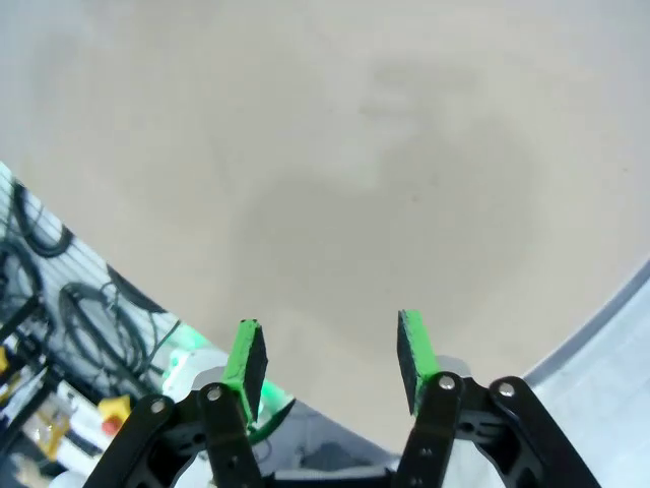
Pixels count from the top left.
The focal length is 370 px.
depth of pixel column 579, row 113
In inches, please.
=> 9in
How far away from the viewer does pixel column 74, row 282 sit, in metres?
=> 0.59m
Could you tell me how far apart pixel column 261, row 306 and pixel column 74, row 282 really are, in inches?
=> 19in
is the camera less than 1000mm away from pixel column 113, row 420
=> yes
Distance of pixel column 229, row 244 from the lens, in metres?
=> 0.34m
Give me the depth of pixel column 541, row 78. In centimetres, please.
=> 23cm
